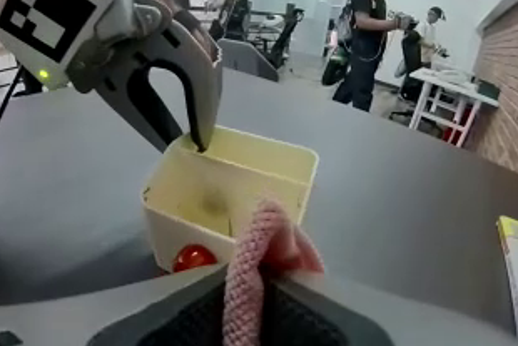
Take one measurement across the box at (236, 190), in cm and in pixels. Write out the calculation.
Actual size ~ 14.7 cm
Endpoints: (144, 212), (314, 173)
Size in pixels = sqrt((314 - 144)**2 + (212 - 173)**2) = 174 px
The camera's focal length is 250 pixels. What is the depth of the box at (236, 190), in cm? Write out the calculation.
Depth = focal length * actual size / size in pixels = 250 * 14.7 / 174 = 21.1 cm
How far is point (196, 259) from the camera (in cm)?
16.5
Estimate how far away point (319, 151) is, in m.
0.448
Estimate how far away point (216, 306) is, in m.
0.079
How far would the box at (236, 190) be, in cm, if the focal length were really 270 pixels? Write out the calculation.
Depth = focal length * actual size / size in pixels = 270 * 14.7 / 174 = 22.8 cm
